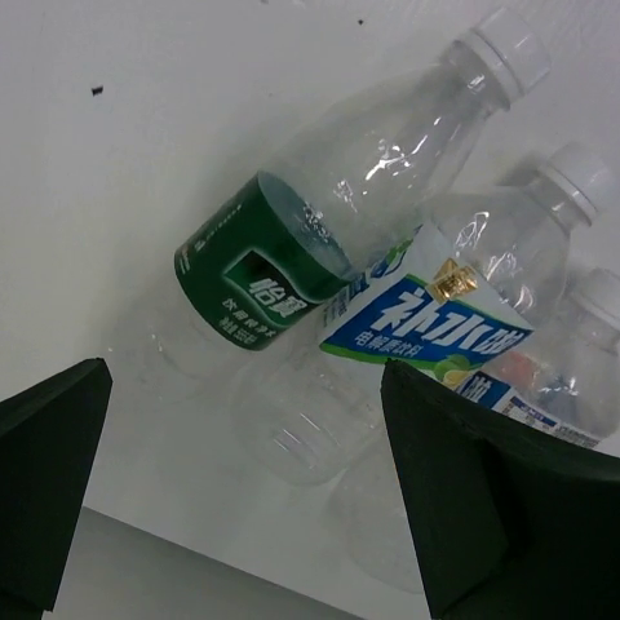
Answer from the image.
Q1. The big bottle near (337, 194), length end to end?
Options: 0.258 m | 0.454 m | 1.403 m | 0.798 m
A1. 0.258 m

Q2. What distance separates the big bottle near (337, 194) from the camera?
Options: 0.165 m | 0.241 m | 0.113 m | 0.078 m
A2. 0.241 m

